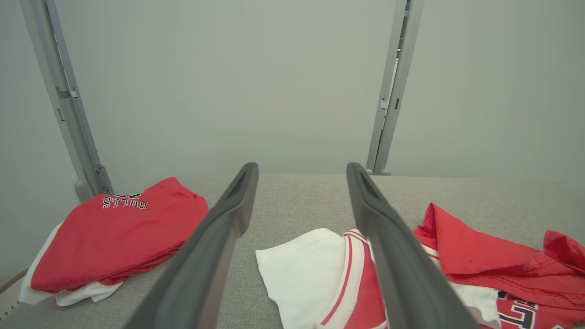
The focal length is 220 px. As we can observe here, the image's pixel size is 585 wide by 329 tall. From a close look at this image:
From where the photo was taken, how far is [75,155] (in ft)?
2.107

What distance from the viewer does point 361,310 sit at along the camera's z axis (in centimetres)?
21.7

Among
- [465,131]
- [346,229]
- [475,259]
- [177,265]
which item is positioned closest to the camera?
[177,265]

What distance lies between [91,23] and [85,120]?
0.302 m

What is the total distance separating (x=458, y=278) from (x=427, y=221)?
0.316 feet

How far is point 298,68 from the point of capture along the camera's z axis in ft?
2.219

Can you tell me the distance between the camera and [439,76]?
27.17 inches

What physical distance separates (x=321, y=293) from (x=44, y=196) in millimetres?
731

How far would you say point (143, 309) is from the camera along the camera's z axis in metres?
0.050

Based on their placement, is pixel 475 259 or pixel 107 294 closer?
pixel 107 294

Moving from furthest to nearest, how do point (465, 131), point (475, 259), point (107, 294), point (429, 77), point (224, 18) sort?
point (465, 131), point (429, 77), point (224, 18), point (475, 259), point (107, 294)

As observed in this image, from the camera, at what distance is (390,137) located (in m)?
0.775

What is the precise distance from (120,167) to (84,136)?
151mm

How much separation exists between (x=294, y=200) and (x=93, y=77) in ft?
2.441

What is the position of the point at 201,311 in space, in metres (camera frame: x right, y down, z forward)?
(-0.022, 0.038, 0.054)

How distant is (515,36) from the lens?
640 millimetres

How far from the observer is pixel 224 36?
2.080ft

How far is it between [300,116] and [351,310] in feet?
1.951

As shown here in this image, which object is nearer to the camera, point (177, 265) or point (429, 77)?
point (177, 265)

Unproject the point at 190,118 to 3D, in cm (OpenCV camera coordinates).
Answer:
(-33.2, -13.1, 72.7)

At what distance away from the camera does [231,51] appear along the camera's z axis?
651 mm

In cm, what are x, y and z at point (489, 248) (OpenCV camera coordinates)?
(26.0, 11.9, 28.4)
